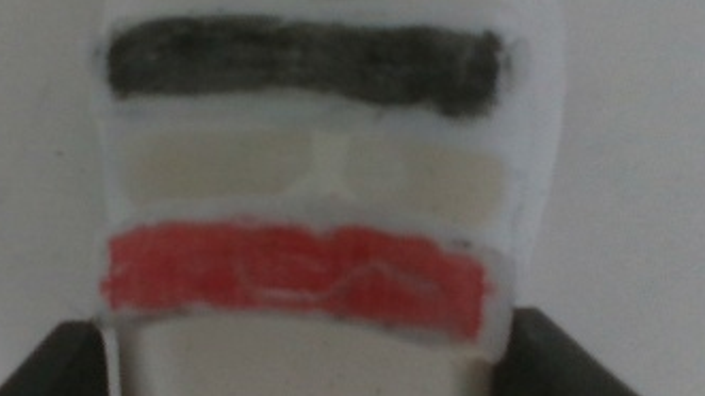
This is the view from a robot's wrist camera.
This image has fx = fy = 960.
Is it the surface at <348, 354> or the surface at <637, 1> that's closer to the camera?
the surface at <348, 354>
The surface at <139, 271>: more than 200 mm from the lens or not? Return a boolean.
false
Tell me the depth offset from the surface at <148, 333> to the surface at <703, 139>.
approx. 32 mm
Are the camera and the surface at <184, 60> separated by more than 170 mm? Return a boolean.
false
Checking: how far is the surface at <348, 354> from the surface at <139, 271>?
approx. 22 mm
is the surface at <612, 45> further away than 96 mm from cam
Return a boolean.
true
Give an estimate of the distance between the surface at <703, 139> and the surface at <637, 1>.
approx. 20 mm
